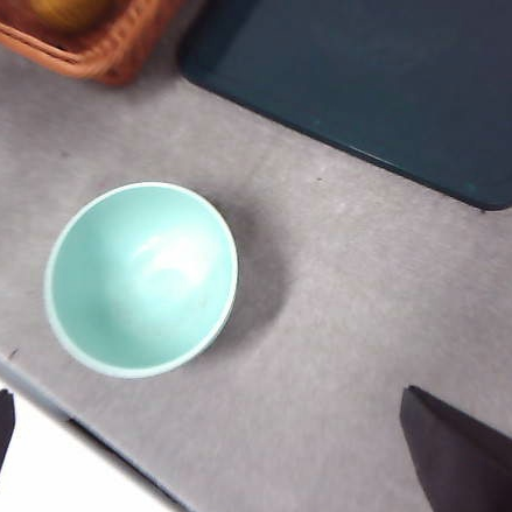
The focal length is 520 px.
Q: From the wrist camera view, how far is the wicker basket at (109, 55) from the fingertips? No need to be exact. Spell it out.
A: Two hundred ninety-seven millimetres
